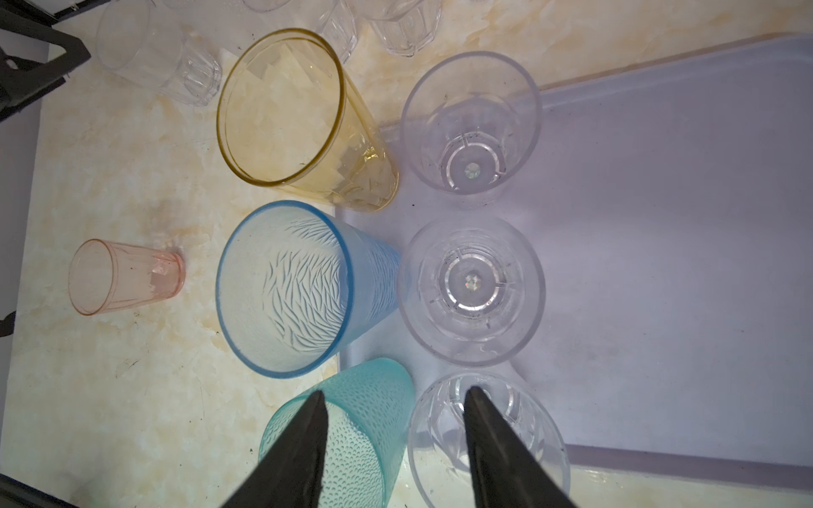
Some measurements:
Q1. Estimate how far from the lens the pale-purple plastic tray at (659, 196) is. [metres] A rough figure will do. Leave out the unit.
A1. 0.21

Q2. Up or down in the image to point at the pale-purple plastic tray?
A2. up

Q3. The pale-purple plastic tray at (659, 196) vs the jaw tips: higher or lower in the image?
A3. higher

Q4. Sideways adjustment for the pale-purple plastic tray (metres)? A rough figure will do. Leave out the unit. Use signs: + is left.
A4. -0.20

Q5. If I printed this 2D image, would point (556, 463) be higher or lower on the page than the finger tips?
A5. lower

